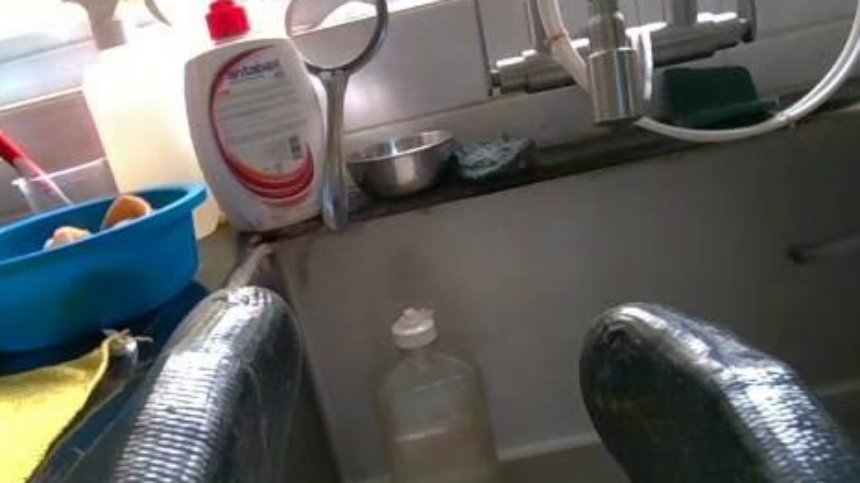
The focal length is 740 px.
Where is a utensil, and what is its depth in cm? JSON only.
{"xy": [397, 166], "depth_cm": 52.8}
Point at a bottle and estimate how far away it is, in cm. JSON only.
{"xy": [434, 395], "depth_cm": 51.1}
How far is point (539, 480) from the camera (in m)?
0.57
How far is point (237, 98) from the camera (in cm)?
51.1
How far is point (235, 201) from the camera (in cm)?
53.2
